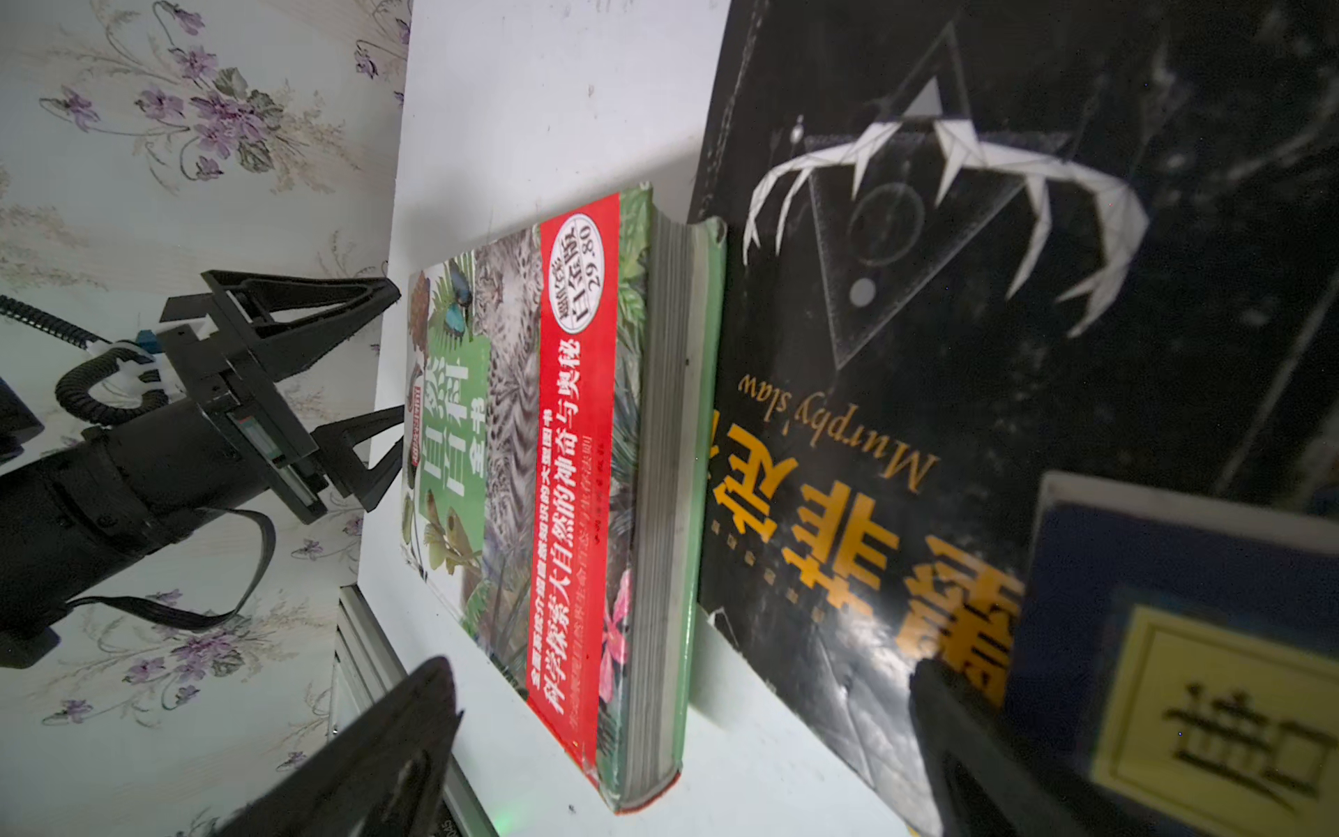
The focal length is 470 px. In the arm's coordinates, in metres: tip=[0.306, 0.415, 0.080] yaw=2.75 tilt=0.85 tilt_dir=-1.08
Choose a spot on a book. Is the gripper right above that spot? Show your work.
Book: at (565, 326)
Going straight down, the gripper lands at: (786, 619)
Offset right in the image ≈ -0.078 m
Offset up in the image ≈ 0.084 m
Image right, in the arm's axes = (cos(yaw), sin(yaw)) = (cos(2.75), sin(2.75)) = (-0.924, 0.382)
Image up, in the arm's axes = (-sin(yaw), cos(yaw)) = (-0.382, -0.924)
Move = offset right · image right + offset up · image up = -0.078 · (-0.924, 0.382) + 0.084 · (-0.382, -0.924) = (0.040, -0.107) m
Target = tip + move = (0.306, 0.415) + (0.040, -0.107) = (0.346, 0.308) m
Length of the move = √(0.040² + (-0.107)²) = 0.114 m
Lined up (within 0.02 m)? 0.114 ≥ 0.02, so no
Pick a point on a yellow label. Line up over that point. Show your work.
Yellow label: at (1220, 722)
Going straight down, the gripper lands at: (786, 619)
Offset right in the image ≈ 0.076 m
Offset up in the image ≈ 0.009 m, after correcting for the viewing angle (in raw pixels, the point is below the landing spot)
Image right, in the arm's axes = (cos(yaw), sin(yaw)) = (cos(2.75), sin(2.75)) = (-0.924, 0.382)
Image up, in the arm's axes = (-sin(yaw), cos(yaw)) = (-0.382, -0.924)
Move = offset right · image right + offset up · image up = 0.076 · (-0.924, 0.382) + 0.009 · (-0.382, -0.924) = (-0.074, 0.021) m
Target = tip + move = (0.306, 0.415) + (-0.074, 0.021) = (0.232, 0.436) m
Length of the move = √((-0.074)² + 0.021²) = 0.077 m
Lined up before the move (within 0.02 m)? 0.077 ≥ 0.02, so no
